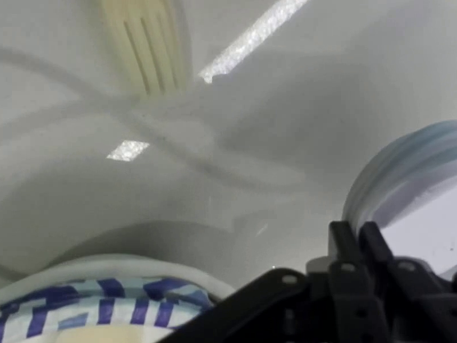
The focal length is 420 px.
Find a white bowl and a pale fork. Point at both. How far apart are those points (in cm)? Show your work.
White bowl: pixel (454, 210), depth ~ 17.6 cm
Pale fork: pixel (145, 42), depth ~ 17.3 cm
Offset in the image plane ~ 14.6 cm
Depth offset = 17.6 - 17.3 = 0.3 cm
Total distance = sqrt(offset in the image plane**2 + depth offset**2) = sqrt(14.6**2 + 0.3**2) = 14.6 cm
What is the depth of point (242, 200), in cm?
22.4
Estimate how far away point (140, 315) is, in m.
0.144
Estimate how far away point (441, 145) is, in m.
0.153
